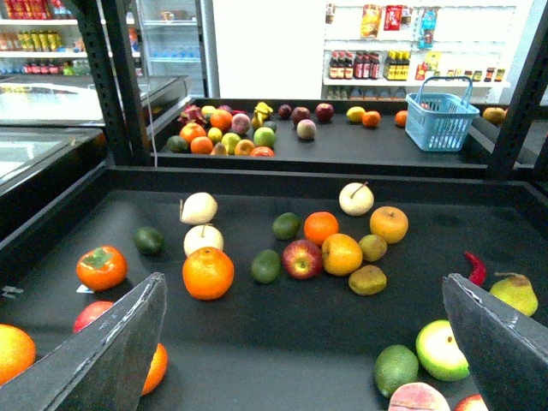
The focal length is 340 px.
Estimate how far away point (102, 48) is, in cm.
85.3
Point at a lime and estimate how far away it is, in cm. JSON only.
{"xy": [396, 364], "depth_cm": 49.5}
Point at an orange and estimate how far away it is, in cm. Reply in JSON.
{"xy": [208, 269], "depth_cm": 62.5}
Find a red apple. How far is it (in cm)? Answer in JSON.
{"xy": [301, 256], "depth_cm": 68.8}
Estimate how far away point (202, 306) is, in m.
0.65
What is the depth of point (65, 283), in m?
0.70
